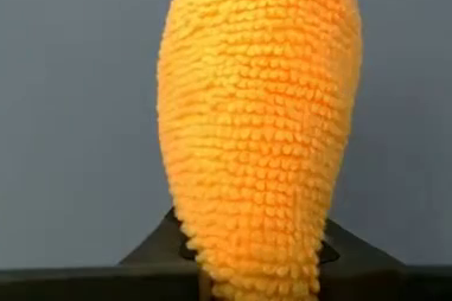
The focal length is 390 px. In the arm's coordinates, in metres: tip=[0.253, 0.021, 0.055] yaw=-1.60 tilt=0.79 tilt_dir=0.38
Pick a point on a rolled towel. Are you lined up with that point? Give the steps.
Rolled towel: pixel (262, 267)
Going straight down, the gripper lands at: (235, 190)
Offset right in the image: about 0.018 m
Offset up in the image: about -0.020 m
Image right, in the arm's axes = (cos(yaw), sin(yaw)) = (cos(-1.60), sin(-1.60)) = (-0.029, -1.000)
Image up, in the arm's axes = (-sin(yaw), cos(yaw)) = (1.000, -0.029)
Move = offset right * image right + offset up * image up = 0.018 * (-0.029, -1.000) + (-0.020) * (1.000, -0.029) = (-0.021, -0.017) m
Goal = tip + move = (0.253, 0.021) + (-0.021, -0.017) = (0.232, 0.004) m
Distance to move = sqrt((-0.021)^2 + (-0.017)^2) = 0.027 m
Lined up (within 0.02 m)? 0.027 >= 0.02, so no
